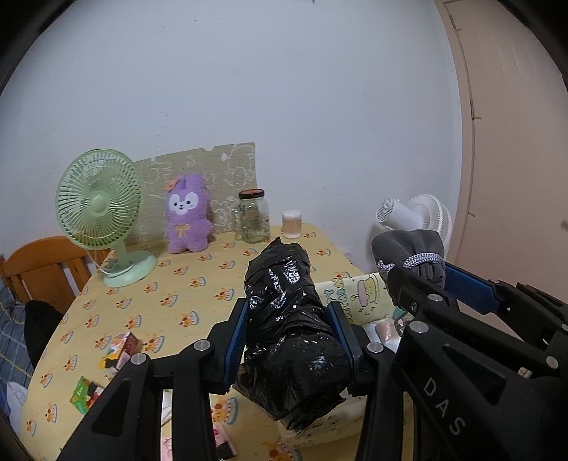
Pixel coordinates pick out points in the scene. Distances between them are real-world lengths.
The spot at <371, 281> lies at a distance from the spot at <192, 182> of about 54 cm.
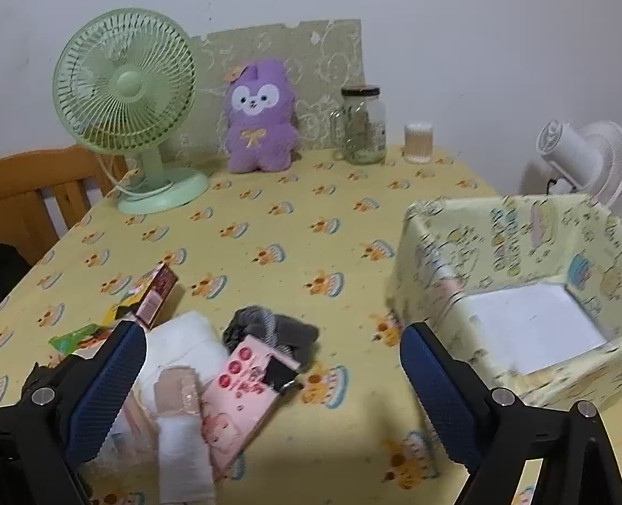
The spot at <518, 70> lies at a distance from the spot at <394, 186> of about 51 cm.
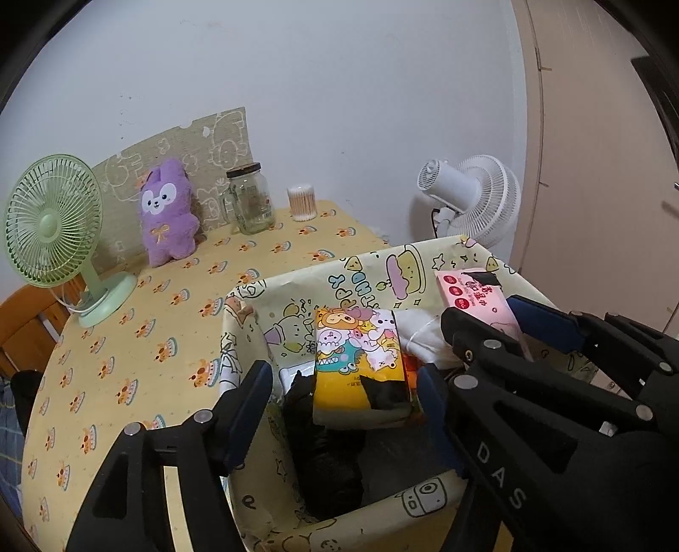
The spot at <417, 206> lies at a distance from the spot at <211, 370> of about 75 cm.
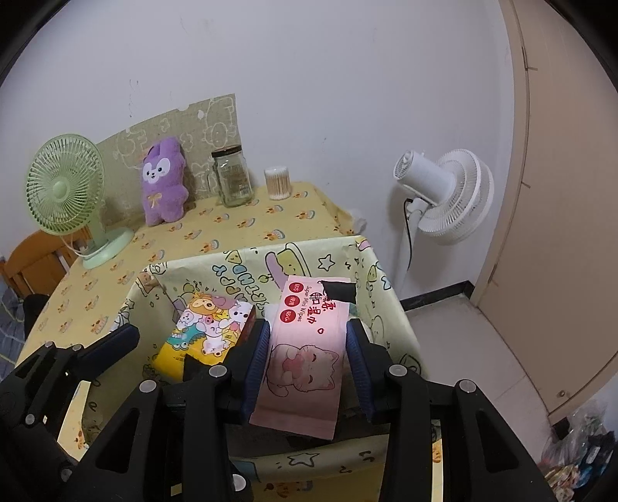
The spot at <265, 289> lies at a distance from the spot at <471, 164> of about 59 cm.
